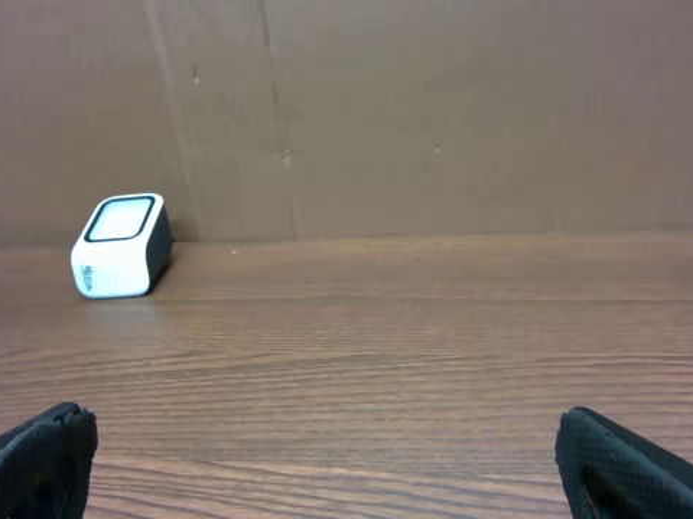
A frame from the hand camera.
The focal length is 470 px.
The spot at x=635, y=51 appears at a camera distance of 50.7 cm.
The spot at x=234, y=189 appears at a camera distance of 64.2 cm.
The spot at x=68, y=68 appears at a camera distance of 59.9 cm.
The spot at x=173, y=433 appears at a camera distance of 34.5 cm.
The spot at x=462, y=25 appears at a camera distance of 51.9 cm.
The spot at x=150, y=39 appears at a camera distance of 56.8 cm.
